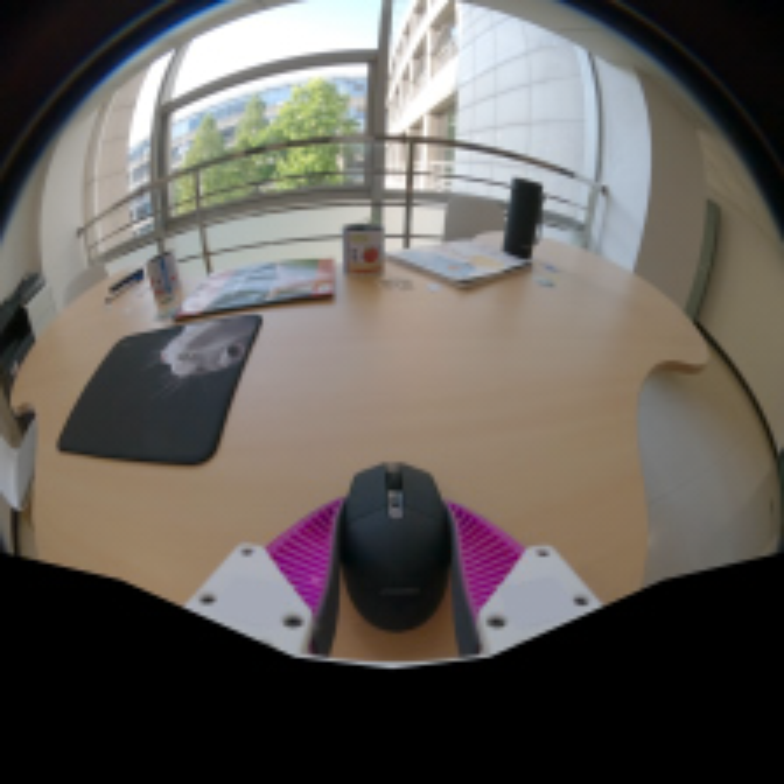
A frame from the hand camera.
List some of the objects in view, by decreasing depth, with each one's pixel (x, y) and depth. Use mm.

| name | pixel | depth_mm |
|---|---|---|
| white chair | [467, 215] | 1260 |
| black cylindrical speaker | [526, 197] | 565 |
| open book | [463, 264] | 552 |
| small can | [166, 281] | 478 |
| colorful magazine | [281, 281] | 477 |
| small can | [362, 243] | 461 |
| black mouse pad | [166, 393] | 272 |

